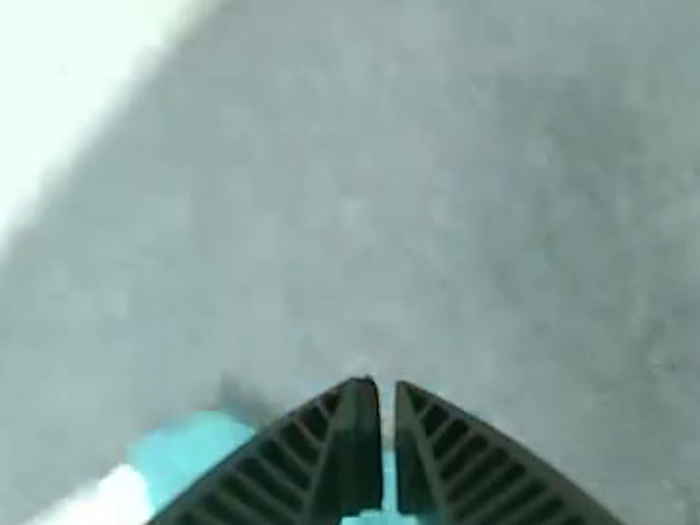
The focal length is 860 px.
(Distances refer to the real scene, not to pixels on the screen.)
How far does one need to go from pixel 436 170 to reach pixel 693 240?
0.404ft

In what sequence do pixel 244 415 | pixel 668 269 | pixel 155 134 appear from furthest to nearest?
pixel 155 134
pixel 244 415
pixel 668 269

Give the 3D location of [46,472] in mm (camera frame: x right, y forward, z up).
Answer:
(-150, 444, -104)

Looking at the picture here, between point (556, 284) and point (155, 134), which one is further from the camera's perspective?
point (155, 134)

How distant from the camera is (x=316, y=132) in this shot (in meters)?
0.442

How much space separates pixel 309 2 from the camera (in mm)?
470

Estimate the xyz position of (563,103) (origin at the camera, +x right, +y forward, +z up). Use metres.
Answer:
(0.099, 0.390, 0.074)

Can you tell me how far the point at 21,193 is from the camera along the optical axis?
1.664ft

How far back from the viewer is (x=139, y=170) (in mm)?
483

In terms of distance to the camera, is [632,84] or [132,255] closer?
[632,84]

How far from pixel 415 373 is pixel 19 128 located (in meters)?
0.260

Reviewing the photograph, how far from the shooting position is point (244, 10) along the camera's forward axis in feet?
1.598

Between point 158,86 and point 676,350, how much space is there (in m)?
0.317

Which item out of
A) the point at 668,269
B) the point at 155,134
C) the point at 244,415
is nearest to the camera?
the point at 668,269

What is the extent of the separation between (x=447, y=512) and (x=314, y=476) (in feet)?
0.059

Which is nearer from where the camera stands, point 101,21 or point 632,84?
point 632,84

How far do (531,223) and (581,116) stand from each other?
0.181ft

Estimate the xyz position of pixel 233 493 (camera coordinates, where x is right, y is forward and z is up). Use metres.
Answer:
(-0.014, 0.106, -0.028)

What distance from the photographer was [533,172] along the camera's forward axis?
386mm

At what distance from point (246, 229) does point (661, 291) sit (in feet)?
0.679

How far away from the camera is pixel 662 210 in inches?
14.01

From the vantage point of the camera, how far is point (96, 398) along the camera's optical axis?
0.446 meters

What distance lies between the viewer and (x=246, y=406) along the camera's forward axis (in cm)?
41.0
